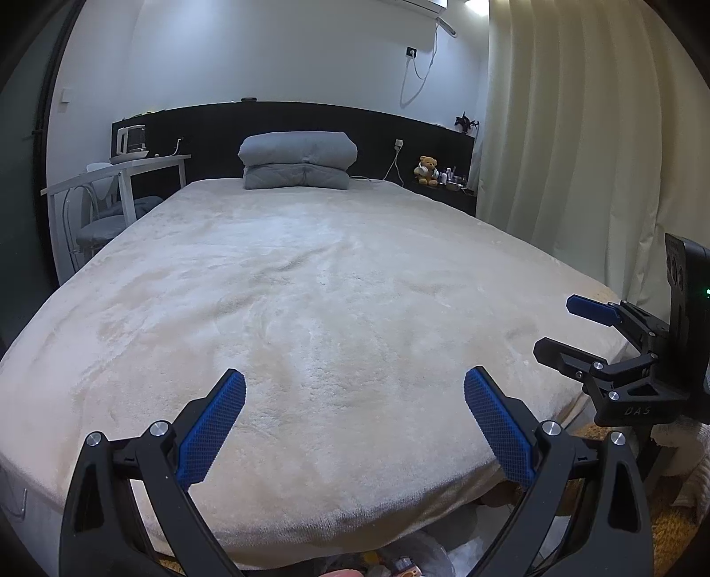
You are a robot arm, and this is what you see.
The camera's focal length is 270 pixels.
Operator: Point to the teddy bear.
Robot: (427,169)
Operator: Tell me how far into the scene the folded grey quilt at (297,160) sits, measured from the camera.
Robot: 1.38 metres
